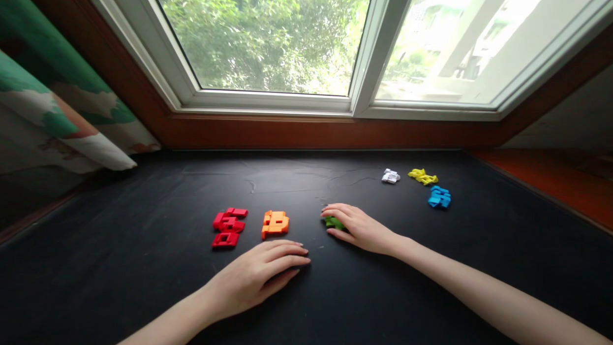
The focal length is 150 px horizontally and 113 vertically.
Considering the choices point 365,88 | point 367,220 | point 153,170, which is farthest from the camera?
point 153,170

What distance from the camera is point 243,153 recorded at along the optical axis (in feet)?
1.765

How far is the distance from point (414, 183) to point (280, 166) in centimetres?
40.6

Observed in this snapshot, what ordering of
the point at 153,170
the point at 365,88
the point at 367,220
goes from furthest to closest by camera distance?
the point at 153,170 > the point at 365,88 > the point at 367,220

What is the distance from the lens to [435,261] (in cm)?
21.4

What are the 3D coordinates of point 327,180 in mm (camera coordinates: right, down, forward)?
(59, 30, 428)

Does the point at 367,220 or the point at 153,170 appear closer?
the point at 367,220

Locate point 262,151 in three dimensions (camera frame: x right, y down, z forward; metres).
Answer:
(-0.152, -0.100, 0.558)

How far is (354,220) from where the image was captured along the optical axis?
275 millimetres

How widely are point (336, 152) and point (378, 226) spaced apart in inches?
15.13

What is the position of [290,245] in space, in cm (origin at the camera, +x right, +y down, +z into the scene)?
(-2.6, 15.4, 24.8)

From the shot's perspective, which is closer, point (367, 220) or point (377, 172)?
point (367, 220)

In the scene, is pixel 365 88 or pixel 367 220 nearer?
pixel 367 220

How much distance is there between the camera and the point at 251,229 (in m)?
0.313

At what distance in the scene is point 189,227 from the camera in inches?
12.32

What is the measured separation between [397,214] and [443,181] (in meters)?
0.244

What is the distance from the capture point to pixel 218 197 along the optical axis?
375 mm

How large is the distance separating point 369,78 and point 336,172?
0.342 meters

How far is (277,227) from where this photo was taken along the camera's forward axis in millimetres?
299

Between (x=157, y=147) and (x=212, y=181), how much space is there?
0.825ft

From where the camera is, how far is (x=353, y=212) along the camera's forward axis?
29.5cm

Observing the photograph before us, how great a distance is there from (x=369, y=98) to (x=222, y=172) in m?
0.504

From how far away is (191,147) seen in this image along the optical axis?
541mm
